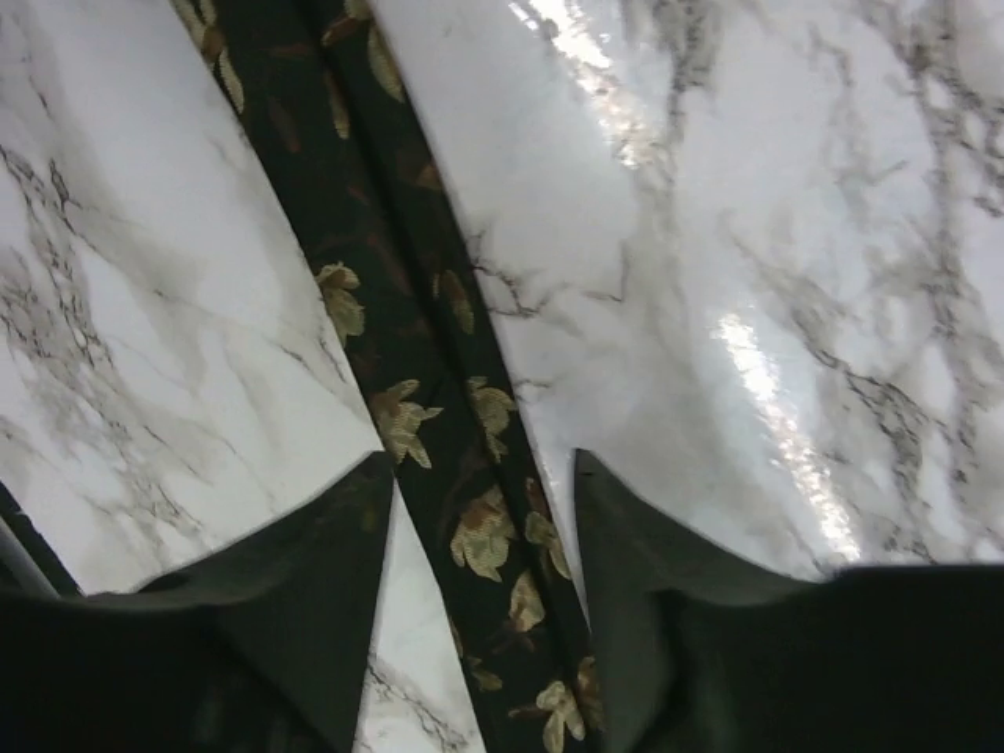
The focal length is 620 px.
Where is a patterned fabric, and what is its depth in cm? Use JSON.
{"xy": [305, 69], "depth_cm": 17.6}
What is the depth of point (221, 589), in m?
0.068
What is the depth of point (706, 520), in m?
0.203
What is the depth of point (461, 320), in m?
0.192
